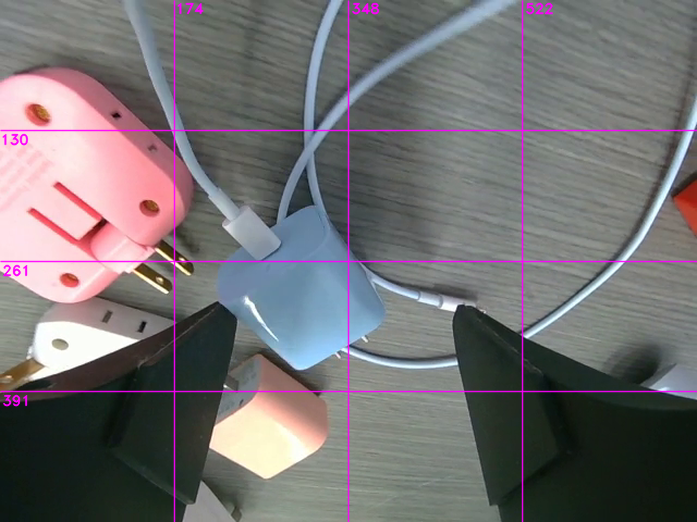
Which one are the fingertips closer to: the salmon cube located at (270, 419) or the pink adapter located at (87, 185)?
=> salmon cube
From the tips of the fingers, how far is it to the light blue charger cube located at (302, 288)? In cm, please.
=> 2.2
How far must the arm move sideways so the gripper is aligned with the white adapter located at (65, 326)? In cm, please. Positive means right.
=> -9.8
